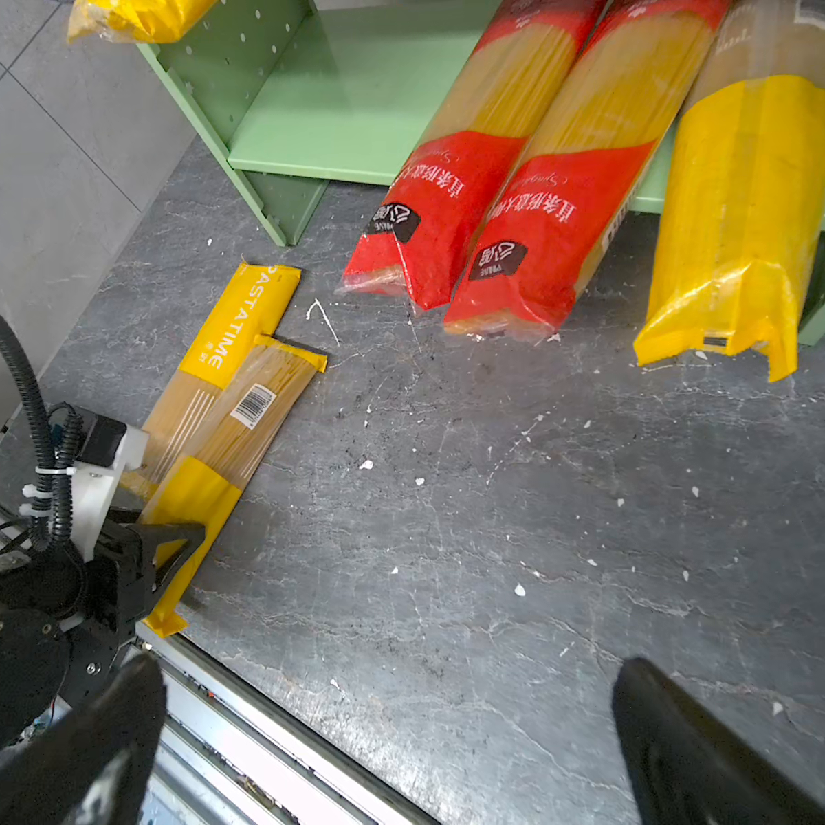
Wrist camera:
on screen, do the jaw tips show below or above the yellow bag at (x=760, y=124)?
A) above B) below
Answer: B
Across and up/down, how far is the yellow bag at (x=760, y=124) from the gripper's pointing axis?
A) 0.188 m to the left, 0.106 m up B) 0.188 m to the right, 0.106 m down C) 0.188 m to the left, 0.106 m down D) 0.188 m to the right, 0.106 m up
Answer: D
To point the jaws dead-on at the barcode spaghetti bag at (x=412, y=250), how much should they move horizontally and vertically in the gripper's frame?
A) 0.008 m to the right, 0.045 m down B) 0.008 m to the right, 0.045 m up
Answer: B
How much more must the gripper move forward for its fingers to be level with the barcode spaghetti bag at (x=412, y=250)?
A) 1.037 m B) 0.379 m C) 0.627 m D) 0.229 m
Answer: D
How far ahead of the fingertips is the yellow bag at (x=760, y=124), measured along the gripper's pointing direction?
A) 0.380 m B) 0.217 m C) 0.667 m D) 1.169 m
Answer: B
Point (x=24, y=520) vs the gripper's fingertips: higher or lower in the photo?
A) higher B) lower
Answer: A
